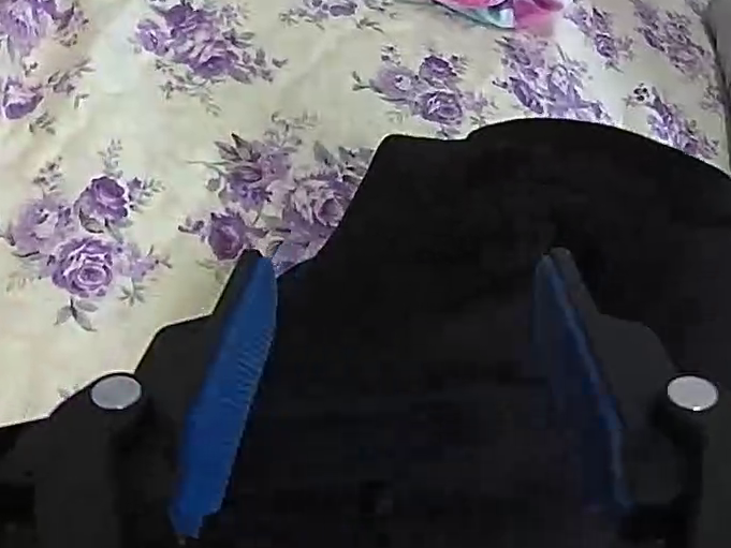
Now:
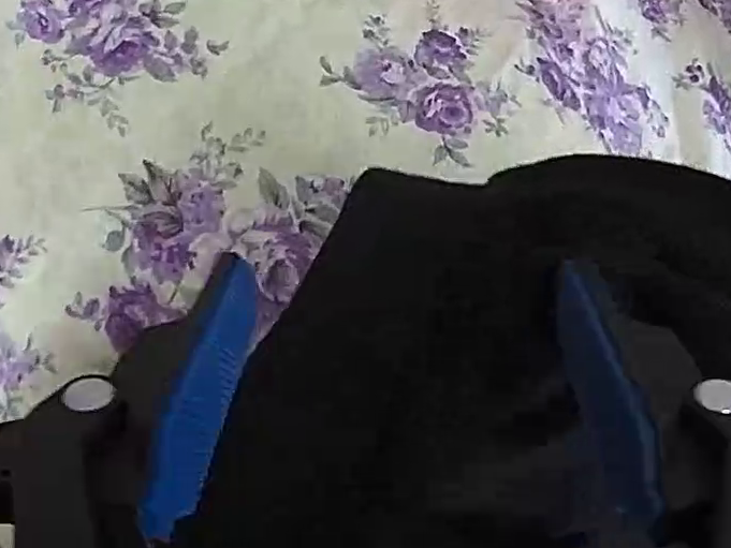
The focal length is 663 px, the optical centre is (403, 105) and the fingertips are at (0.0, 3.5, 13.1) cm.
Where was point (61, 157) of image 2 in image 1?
[173, 128]
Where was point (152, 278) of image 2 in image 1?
[241, 208]
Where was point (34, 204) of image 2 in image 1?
[155, 157]
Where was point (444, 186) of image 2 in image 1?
[441, 143]
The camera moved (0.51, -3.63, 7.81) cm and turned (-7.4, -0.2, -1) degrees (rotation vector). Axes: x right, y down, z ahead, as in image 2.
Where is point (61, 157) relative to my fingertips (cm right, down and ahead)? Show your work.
In image 1: (173, 128)
Lens distortion: large, but it mostly cancels out here
Without the rotation = (173, 128) rotated by (7.4, 0.2, 1) degrees = (175, 38)
Shift in y = 38 - 157 = -119 px
Pixels from centre = 38 - 105 = -67 px
Depth = (focal length * move down - pixels from centre * move ahead) / shift = (663 * (-3.63) - (-67) * 7.81) / (-119) = (-2406.69 - (-523.27)) / (-119) = -1883.42 / (-119) = 15.8 cm
Right of the camera: about -9.0 cm
Down from the camera: about 1.4 cm
From the fingertips = (right, down, depth) - fingertips = (-9.0, 1.4, 15.8) - (0.0, 3.5, 13.1) = (-9.0, -2.1, 2.7) cm
Between the fingers? no
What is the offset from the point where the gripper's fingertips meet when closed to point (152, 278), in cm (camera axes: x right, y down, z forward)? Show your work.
In image 1: (241, 208)
Lens distortion: large, but it mostly cancels out here
Without the rotation = (241, 208) rotated by (7.4, 0.2, 1) degrees = (244, 119)
Shift in y = 119 - 278 = -159 px
Pixels from centre = 119 - 105 = 14 px
Depth = (focal length * move down - pixels from centre * move ahead) / shift = (663 * (-3.63) - 14 * 7.81) / (-159) = (-2406.69 - 109.34) / (-159) = -2516.03 / (-159) = 15.8 cm
Right of the camera: about -6.4 cm
Down from the camera: about 4.4 cm
From the fingertips = (right, down, depth) - fingertips = (-6.4, 4.4, 15.8) - (0.0, 3.5, 13.1) = (-6.4, 0.9, 2.7) cm
Between the fingers? no
